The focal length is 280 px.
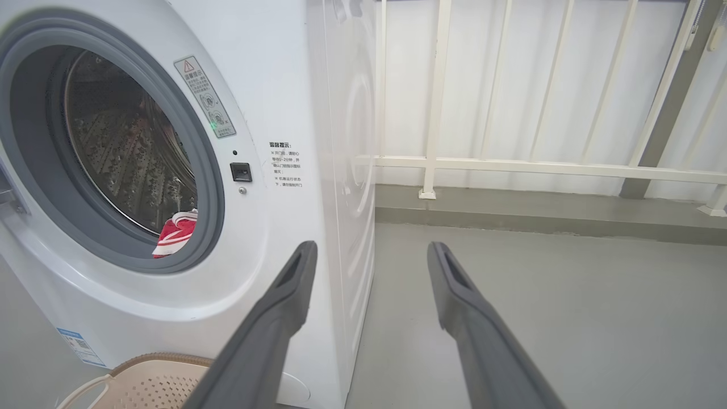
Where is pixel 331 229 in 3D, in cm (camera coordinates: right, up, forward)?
(-3.6, -0.3, 34.0)

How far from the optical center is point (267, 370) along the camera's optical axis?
6.3 centimetres

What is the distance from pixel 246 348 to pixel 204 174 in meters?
0.31

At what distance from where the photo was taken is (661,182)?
1.17m

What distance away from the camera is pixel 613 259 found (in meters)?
0.93

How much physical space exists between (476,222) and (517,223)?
158 millimetres

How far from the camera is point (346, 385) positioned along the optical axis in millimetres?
502

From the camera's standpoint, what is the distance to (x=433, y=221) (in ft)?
3.82

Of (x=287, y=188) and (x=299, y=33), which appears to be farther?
(x=287, y=188)

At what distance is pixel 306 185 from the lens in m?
0.29

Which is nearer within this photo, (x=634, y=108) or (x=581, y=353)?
(x=581, y=353)

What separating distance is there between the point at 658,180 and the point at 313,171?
1628mm

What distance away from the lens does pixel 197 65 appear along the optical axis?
0.27 m

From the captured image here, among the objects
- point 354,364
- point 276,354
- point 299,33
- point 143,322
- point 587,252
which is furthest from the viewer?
point 587,252

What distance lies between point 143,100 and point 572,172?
4.781ft

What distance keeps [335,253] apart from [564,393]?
548mm

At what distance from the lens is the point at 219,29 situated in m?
0.23

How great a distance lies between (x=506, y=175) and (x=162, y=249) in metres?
1.32

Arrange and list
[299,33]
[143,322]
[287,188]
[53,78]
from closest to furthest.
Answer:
[299,33] < [287,188] < [53,78] < [143,322]

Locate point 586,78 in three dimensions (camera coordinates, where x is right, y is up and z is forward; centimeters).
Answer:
(85.1, 55.8, 100.8)

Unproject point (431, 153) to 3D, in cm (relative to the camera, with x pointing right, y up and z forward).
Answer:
(29.8, 31.0, 116.8)

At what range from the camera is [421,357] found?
0.63 meters

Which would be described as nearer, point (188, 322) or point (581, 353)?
point (188, 322)
